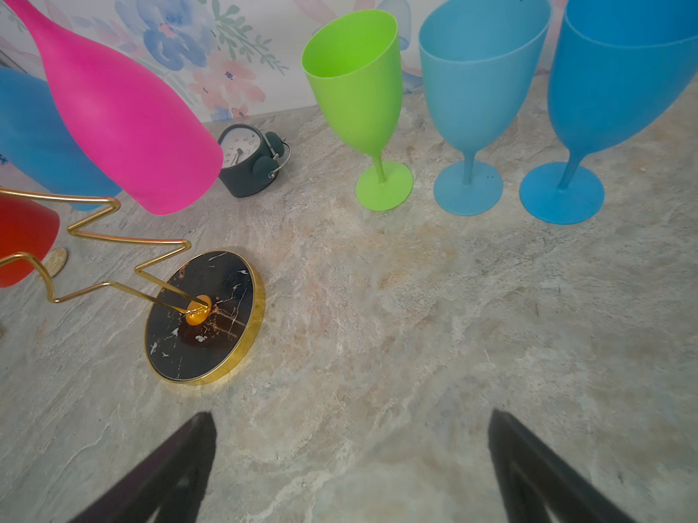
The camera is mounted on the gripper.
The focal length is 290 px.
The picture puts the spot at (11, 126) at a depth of 9 inches.
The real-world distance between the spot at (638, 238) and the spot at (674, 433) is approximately 6 inches.
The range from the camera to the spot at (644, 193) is 11 inches.
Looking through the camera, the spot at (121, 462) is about 13 inches away.
